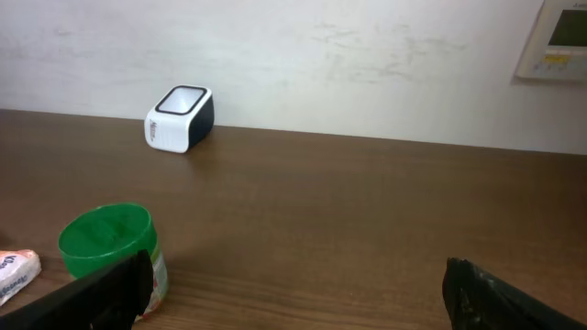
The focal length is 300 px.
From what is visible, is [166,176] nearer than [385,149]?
Yes

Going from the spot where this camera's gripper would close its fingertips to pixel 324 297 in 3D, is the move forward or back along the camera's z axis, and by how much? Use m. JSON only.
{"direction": "forward", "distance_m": 0.187}

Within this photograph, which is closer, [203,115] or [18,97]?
[203,115]

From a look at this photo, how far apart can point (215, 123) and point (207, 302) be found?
435 millimetres

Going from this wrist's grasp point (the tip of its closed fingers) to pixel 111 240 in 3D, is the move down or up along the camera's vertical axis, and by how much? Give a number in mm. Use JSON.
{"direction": "down", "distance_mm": 31}

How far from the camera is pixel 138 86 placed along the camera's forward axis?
626 mm

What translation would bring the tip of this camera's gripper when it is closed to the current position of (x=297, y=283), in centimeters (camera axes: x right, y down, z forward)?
(0.7, 8.5, 20.1)

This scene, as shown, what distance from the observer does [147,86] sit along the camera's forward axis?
0.62 m

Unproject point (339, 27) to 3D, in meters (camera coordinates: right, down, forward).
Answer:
(0.086, -0.241, 0.523)

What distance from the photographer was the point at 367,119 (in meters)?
0.60

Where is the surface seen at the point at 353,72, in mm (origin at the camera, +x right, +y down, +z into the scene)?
(118, -171, 557)

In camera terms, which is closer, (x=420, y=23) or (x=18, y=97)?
(x=420, y=23)

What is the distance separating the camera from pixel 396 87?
56.0 centimetres

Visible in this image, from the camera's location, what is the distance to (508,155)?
562 millimetres

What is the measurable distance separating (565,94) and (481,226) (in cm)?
35.2

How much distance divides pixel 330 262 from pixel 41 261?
305 millimetres

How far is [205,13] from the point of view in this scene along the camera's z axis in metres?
0.54

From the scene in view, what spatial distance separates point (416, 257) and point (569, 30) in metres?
0.46

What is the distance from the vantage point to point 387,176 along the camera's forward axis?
480 mm

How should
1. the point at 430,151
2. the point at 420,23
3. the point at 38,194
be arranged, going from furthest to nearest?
the point at 430,151 > the point at 420,23 > the point at 38,194

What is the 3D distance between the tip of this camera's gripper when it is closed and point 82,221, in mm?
221

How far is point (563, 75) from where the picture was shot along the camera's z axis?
504mm

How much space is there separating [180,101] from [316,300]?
16.71 inches

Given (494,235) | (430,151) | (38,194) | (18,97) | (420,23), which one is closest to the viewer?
(494,235)

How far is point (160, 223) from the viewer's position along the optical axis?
36.6 centimetres

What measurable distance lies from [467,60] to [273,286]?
1.649 feet

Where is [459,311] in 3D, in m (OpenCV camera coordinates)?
(0.049, 0.042, 0.085)
